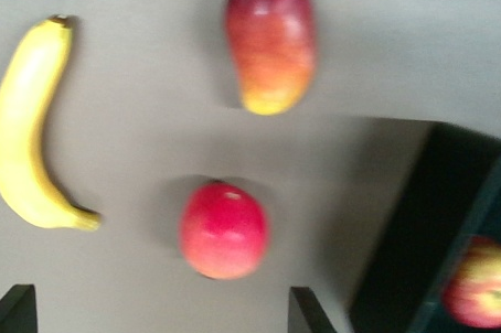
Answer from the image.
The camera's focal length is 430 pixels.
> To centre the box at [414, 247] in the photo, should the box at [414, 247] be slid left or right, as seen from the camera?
left
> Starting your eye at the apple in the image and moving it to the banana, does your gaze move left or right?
left
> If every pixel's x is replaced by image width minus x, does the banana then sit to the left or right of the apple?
right
